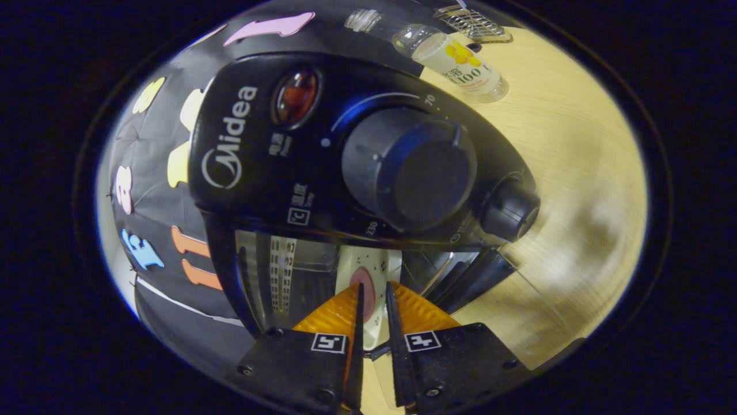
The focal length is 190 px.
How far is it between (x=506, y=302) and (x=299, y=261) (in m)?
0.395

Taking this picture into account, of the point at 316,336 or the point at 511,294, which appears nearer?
the point at 316,336

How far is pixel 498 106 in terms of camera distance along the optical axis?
0.138 m

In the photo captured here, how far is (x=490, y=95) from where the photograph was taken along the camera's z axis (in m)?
0.134

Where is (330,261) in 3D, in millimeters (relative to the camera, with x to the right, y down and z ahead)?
(-85, 128, 401)

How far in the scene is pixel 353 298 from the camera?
0.361ft

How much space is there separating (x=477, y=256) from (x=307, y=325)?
12.8 centimetres

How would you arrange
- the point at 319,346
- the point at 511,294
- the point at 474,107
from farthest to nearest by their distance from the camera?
the point at 474,107 > the point at 511,294 > the point at 319,346

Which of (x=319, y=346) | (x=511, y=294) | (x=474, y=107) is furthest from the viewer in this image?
(x=474, y=107)

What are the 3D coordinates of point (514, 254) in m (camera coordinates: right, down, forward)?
(0.123, 0.040, 0.115)

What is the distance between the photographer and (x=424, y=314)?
0.082m

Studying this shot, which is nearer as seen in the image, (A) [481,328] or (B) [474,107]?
(A) [481,328]

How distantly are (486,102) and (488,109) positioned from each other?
0.015m

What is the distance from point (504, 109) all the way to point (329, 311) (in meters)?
0.265

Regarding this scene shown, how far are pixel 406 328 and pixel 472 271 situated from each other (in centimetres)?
9.1

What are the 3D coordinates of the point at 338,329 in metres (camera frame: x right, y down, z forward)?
(-0.015, 0.065, 0.072)

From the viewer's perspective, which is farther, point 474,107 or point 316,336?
point 474,107

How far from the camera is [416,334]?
6.0cm

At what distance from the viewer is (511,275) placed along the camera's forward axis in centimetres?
11.0

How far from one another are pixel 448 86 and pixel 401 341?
0.361m

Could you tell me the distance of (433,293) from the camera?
0.501ft

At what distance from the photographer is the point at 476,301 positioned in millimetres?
133

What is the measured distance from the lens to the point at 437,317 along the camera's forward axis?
0.077 meters
